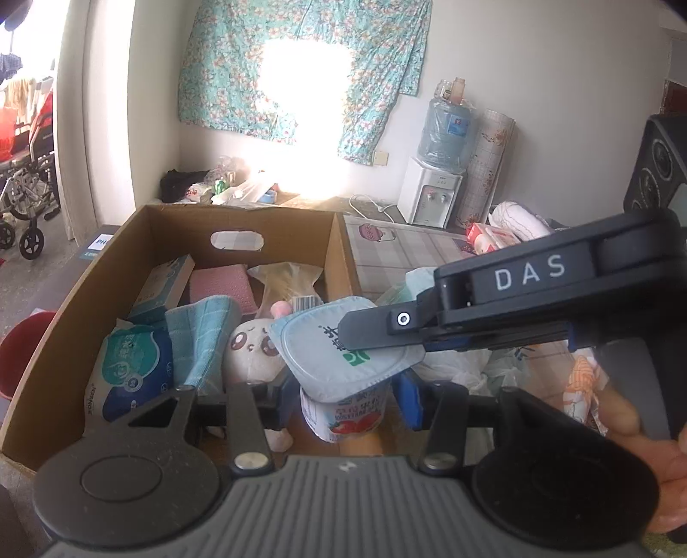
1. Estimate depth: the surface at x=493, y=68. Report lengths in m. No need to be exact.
~1.5 m
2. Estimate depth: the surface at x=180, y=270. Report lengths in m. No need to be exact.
~0.4 m
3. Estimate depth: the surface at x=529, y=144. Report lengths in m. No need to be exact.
~1.7 m
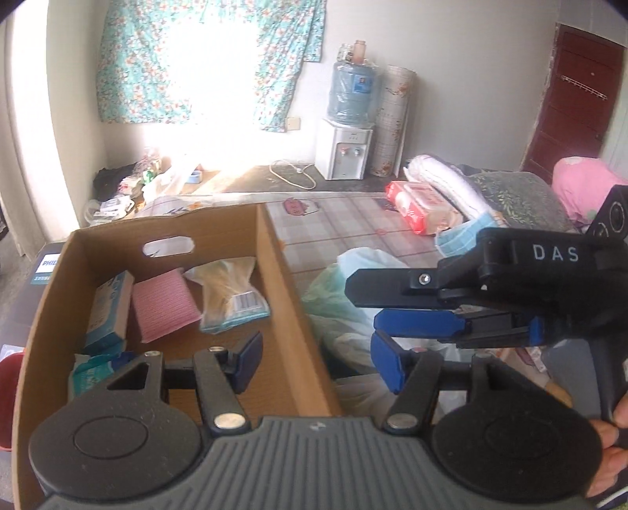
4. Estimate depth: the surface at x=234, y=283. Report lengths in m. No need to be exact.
~0.4 m
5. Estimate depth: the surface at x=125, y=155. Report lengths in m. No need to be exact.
~1.5 m
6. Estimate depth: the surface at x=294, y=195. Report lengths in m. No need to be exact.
~0.7 m
